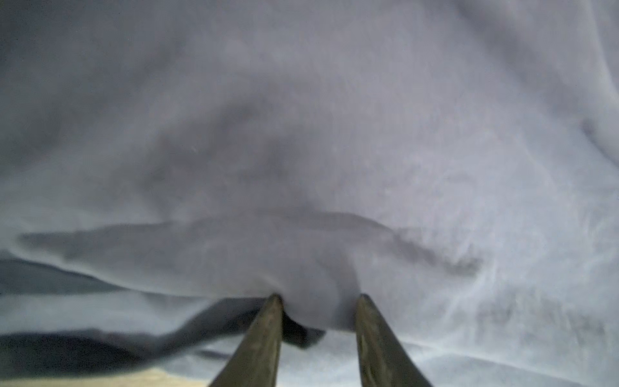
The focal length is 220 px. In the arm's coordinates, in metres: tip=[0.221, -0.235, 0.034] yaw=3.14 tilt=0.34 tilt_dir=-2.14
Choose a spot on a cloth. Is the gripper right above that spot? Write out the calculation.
Cloth: at (302, 134)
Spot straight below the gripper: (311, 306)
Gap right in the image: about -0.001 m
Gap up in the image: about 0.072 m
Image right, in the arm's axes = (cos(yaw), sin(yaw)) = (cos(3.14), sin(3.14)) = (-1.000, 0.002)
Image up, in the arm's axes = (-sin(yaw), cos(yaw)) = (-0.002, -1.000)
Move = gap right * image right + gap up * image up = -0.001 * (-1.000, 0.002) + 0.072 * (-0.002, -1.000) = (0.001, -0.072) m
New position = tip + move = (0.221, -0.235) + (0.001, -0.072) = (0.222, -0.307) m
Length of the move = sqrt(0.001^2 + (-0.072)^2) = 0.072 m
Lined up (within 0.02 m)? 0.072 >= 0.02, so no
